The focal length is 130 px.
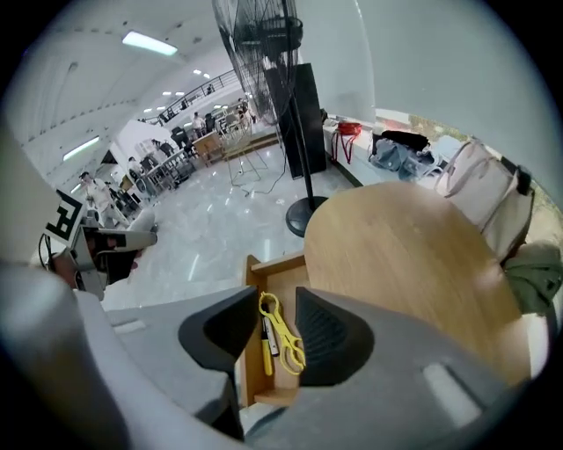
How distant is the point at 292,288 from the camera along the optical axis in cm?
35.0

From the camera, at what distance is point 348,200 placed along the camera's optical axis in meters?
0.357

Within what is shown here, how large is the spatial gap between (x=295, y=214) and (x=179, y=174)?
12.772 ft

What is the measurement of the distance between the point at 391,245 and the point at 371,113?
1.035 m

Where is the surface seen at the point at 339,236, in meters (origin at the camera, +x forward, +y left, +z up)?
(0.290, -0.143, -0.037)

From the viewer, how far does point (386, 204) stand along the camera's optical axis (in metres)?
0.303

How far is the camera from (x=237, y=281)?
2.525ft

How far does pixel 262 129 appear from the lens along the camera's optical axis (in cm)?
296.2

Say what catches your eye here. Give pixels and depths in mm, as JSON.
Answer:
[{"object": "scissors", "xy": [283, 339], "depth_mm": 258}]

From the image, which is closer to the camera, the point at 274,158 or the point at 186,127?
the point at 274,158

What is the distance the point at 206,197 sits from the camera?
5.890ft

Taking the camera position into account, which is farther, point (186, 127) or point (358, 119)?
point (186, 127)

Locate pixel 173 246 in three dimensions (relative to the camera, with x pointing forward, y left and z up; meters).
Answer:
(1.223, 1.133, -0.279)

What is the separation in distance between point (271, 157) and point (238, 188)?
0.895 meters

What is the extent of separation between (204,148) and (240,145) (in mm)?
991

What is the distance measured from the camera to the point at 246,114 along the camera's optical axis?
3344 mm

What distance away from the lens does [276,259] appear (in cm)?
36.3

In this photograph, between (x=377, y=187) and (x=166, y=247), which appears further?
(x=166, y=247)
